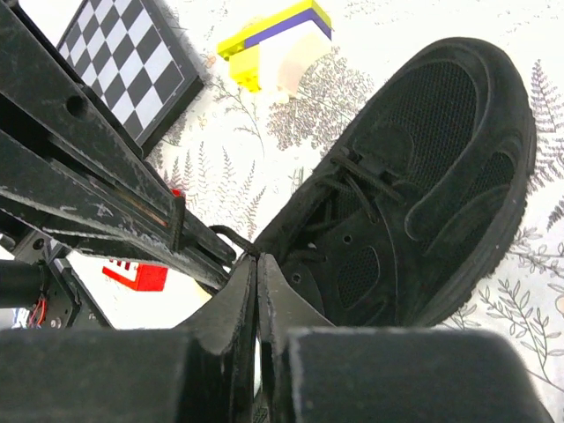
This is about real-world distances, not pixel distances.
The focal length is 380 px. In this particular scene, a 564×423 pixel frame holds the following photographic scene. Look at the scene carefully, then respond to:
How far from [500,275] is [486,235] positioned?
0.121 ft

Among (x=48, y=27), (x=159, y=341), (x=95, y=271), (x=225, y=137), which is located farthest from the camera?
(x=48, y=27)

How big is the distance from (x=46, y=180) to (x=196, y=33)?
0.338m

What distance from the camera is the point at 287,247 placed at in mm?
185

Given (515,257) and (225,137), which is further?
(225,137)

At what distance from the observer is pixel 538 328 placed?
202mm

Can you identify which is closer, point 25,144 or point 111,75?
point 25,144

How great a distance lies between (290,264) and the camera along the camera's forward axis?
0.591 feet

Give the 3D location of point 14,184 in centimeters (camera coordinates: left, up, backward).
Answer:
(8.6, 0.9, -11.7)

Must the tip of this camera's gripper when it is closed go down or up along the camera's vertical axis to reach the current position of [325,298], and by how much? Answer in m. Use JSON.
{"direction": "down", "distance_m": 0.020}

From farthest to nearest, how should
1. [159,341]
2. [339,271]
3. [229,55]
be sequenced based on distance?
[229,55] → [339,271] → [159,341]

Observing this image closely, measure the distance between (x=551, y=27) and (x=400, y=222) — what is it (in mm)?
151

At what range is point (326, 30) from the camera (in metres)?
0.300

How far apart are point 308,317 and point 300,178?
8.66 inches

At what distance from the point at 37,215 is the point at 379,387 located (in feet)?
0.525

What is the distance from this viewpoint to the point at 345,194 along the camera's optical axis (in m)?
0.197

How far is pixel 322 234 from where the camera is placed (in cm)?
18.7

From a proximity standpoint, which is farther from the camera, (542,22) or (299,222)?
(542,22)

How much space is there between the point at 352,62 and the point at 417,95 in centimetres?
11.8

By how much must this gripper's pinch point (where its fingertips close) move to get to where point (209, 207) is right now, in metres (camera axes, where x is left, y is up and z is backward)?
(0.058, 0.024, -0.203)

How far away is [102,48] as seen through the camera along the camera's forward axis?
18.91 inches

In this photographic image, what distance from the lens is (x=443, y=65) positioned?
189mm

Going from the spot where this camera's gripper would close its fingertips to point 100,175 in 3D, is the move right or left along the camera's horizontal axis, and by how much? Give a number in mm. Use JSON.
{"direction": "left", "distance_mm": 55}

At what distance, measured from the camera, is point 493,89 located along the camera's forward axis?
0.181 m

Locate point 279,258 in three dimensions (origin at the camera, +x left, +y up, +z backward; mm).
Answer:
(1, -22, -180)

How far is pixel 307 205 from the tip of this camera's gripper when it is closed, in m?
0.053

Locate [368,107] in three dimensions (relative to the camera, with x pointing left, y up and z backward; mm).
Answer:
(-47, 57, -211)
